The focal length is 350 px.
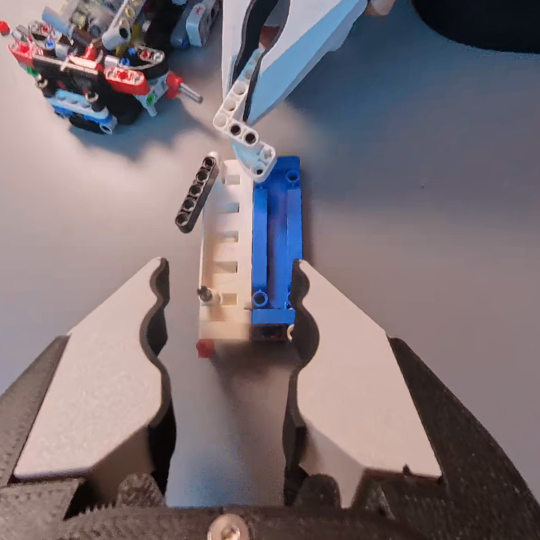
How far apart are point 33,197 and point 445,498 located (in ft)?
0.752

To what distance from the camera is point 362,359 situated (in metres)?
0.088

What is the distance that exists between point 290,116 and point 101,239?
12.6 centimetres

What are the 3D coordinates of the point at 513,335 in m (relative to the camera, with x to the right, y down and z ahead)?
(0.107, 0.031, 0.170)

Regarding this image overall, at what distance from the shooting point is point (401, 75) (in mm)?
215

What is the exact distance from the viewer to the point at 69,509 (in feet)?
0.166

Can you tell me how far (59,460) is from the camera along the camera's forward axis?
2.25 inches

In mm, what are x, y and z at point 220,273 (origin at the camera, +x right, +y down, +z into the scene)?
(-26, 3, 172)

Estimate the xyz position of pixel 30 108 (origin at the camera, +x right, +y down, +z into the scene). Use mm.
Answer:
(-152, -101, 214)

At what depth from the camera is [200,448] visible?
154 millimetres

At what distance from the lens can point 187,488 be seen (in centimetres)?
14.8

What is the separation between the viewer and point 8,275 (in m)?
0.180

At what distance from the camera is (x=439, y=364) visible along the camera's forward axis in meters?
0.166

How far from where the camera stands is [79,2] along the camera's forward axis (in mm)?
192

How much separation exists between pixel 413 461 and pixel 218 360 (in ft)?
0.374
